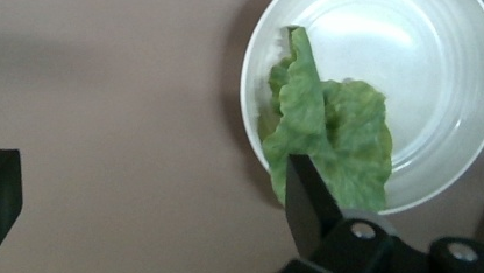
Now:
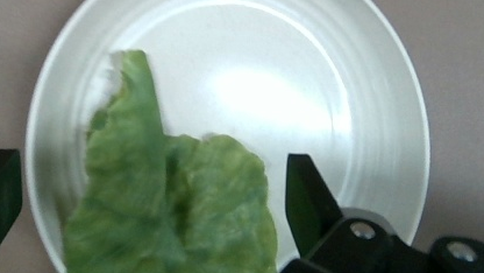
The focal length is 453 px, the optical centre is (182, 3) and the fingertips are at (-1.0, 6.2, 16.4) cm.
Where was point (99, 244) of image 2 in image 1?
[284, 149]
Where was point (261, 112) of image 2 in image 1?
[382, 62]
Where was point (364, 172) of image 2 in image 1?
[452, 98]
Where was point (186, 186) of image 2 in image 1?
[334, 112]
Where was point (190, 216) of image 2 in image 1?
[338, 131]
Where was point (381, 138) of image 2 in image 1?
[466, 75]
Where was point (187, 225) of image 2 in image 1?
[336, 137]
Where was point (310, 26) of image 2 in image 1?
[419, 0]
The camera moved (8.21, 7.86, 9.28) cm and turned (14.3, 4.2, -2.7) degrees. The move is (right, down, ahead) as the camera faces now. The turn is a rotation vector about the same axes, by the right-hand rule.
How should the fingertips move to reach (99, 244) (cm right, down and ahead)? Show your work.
In image 1: (284, 149)
Lens distortion: small
With the camera's turn undone = (284, 149) rotated by (-14.3, -4.2, 2.7) degrees = (249, 289)
Disparity in x = 249 - 99 = 150 px
Pixels from centre = 249 - 182 = 67 px
Depth = (focal length * move right - pixels from centre * move ahead) / disparity = (453 * 8.21 - 67 * 9.28) / 150 = (3719.13 - 621.76) / 150 = 3097.37 / 150 = 20.6 cm
Right of the camera = (x - centre x) * depth / focal length = (99 - 182) * 20.6 / 453 = -3.8 cm
Down from the camera = (y - centre y) * depth / focal length = (244 - 3) * 20.6 / 453 = 11.0 cm
From the fingertips = (right, down, depth) - fingertips = (-3.8, 11.0, 20.6) - (-1.0, 6.2, 16.4) = (-2.8, 4.8, 4.2) cm
Would closing now pinch that exact spot? no
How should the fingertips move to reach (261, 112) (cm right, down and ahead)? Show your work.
In image 1: (382, 62)
Lens distortion: small
With the camera's turn undone = (382, 62) rotated by (-14.3, -4.2, 2.7) degrees = (350, 189)
Disparity in x = 350 - 261 = 89 px
Pixels from centre = 350 - 182 = 168 px
Depth = (focal length * move right - pixels from centre * move ahead) / disparity = (453 * 8.21 - 168 * 9.28) / 89 = (3719.13 - 1559.04) / 89 = 2160.09 / 89 = 24.3 cm
Right of the camera = (x - centre x) * depth / focal length = (261 - 182) * 24.3 / 453 = 4.2 cm
Down from the camera = (y - centre y) * depth / focal length = (112 - 3) * 24.3 / 453 = 5.8 cm
From the fingertips = (right, down, depth) - fingertips = (4.2, 5.8, 24.3) - (-1.0, 6.2, 16.4) = (5.2, -0.4, 7.9) cm
Would closing now pinch that exact spot? no
